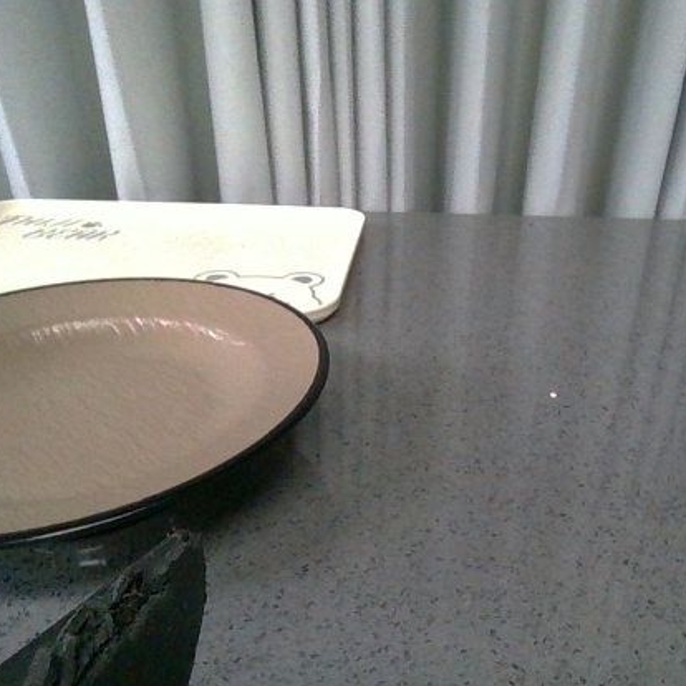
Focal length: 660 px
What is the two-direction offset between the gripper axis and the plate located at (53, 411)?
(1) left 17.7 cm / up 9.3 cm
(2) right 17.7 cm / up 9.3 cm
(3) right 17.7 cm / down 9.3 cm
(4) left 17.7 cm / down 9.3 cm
4
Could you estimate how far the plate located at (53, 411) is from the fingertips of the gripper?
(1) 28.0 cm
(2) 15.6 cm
1
